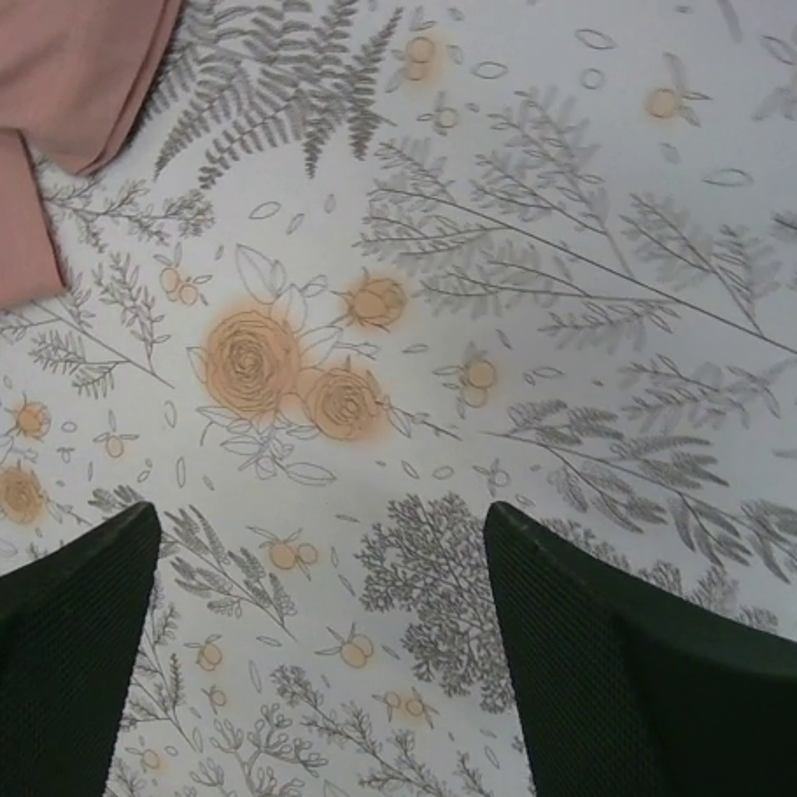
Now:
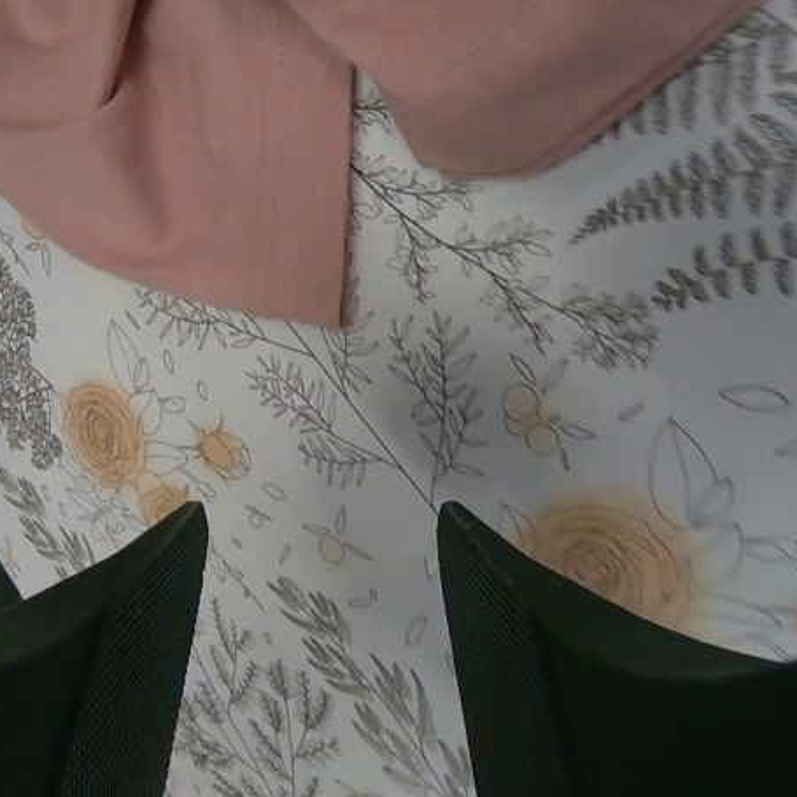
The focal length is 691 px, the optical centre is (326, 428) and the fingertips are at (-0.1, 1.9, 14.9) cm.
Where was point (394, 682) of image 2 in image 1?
[185, 524]
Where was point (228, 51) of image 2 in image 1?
out of view
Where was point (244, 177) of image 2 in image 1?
out of view
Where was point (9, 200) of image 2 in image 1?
out of view
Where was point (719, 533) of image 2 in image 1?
[288, 294]
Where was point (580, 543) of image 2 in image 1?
[234, 346]
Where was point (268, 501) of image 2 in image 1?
[68, 436]
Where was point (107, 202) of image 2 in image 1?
out of view
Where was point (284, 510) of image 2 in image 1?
[79, 436]
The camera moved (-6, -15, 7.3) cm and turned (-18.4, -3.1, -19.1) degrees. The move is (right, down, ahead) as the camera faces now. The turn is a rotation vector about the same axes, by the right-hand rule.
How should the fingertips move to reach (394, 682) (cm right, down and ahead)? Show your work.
Same point in image 1: (185, 524)
Lens distortion: small
With the camera's turn undone = (185, 524) rotated by (18.4, 3.1, 19.1) degrees = (235, 258)
Disparity in y = 258 − 682 = -424 px
Pixels from centre = 258 − 428 = -170 px
Depth = (focal length × move down − pixels from centre × move ahead) ÷ disparity = (691 × (-15) − (-170) × 7.3) ÷ (-424) = (-10365 − (-1241)) ÷ (-424) = -9124 ÷ (-424) = 21.5 cm
Right of the camera = (x − centre x) × depth ÷ focal length = (394 − 326) × 21.5 ÷ 691 = 2.1 cm
Down from the camera = (y − centre y) × depth ÷ focal length = (682 − 428) × 21.5 ÷ 691 = 7.9 cm
From the fingertips = (right, down, depth) − fingertips = (2.1, 7.9, 21.5) − (-0.1, 1.9, 14.9) = (2.2, 6.0, 6.6) cm
Between the fingers? no
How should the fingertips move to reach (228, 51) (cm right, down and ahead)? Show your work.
Same point in image 1: out of view, so can't triangulate
Estimated depth ≈ 18.0 cm
Right of the camera = (x − centre x) × depth ÷ focal length = (228 − 326) × 18.0 ÷ 691 = -2.6 cm
Down from the camera = (y − centre y) × depth ÷ focal length = (51 − 428) × 18.0 ÷ 691 = -9.8 cm
From the fingertips = (right, down, depth) − fingertips = (-2.6, -9.8, 18.0) − (-0.1, 1.9, 14.9) = (-2.5, -11.7, 3.1) cm
Between the fingers? no
